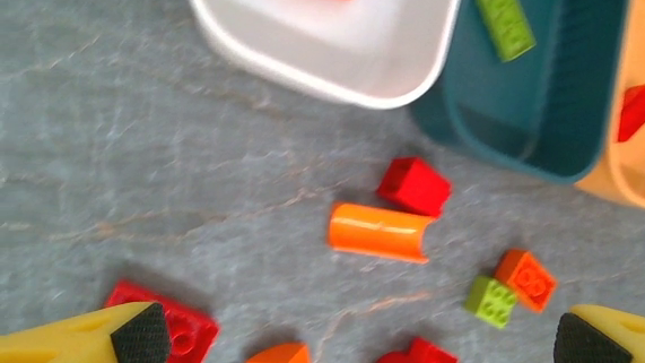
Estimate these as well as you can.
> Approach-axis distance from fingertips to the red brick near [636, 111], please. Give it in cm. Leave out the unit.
34.8
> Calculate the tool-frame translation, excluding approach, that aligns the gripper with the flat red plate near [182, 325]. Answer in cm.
10.5 left, then 12.8 down
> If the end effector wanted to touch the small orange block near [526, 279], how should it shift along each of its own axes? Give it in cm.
14.1 right, then 18.4 down, then 22.8 forward
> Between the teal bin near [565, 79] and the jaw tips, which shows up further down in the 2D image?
the jaw tips
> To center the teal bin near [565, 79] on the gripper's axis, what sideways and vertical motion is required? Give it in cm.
18.4 right, then 3.7 down
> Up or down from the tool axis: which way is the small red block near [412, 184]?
down
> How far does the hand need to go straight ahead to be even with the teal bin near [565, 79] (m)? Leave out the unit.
0.326
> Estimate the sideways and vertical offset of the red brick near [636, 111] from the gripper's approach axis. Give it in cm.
27.1 right, then 7.4 down
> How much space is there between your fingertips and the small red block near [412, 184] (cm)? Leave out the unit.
22.5
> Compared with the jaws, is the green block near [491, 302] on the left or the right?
right
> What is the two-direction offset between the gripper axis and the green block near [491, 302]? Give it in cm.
10.6 right, then 18.9 down
